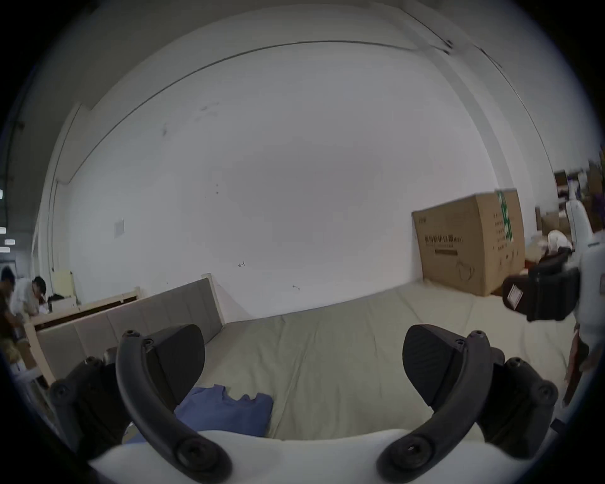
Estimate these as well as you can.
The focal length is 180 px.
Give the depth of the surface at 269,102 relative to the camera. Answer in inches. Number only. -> 46.2
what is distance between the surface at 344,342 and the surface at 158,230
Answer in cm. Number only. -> 157.4
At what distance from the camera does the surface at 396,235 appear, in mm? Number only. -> 1151
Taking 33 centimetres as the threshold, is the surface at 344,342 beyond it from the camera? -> Yes
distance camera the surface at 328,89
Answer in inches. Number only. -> 45.4
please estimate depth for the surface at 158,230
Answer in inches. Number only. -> 46.9
